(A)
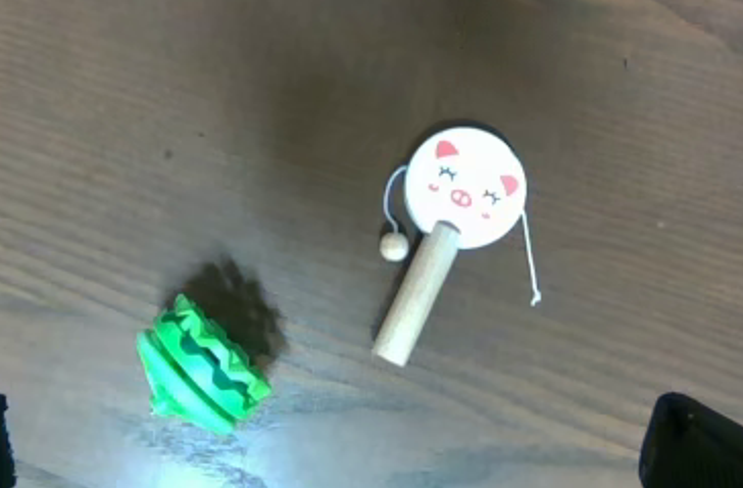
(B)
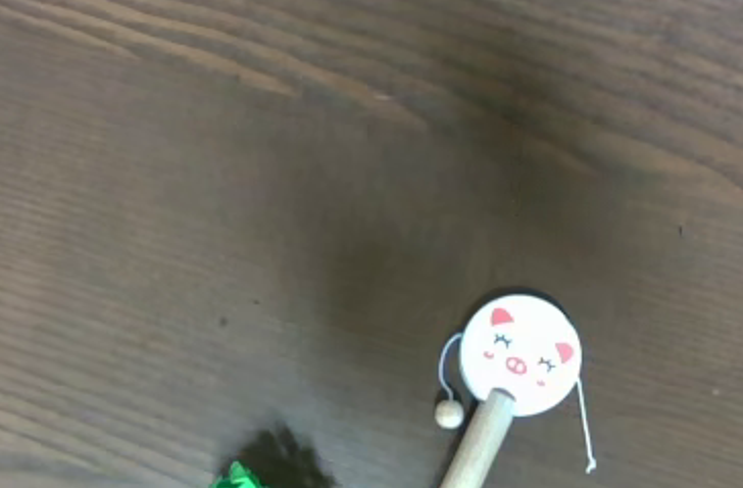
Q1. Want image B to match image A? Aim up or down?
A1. Down

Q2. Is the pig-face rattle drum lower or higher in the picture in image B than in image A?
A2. Lower

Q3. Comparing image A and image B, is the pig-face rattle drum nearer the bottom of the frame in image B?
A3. Yes

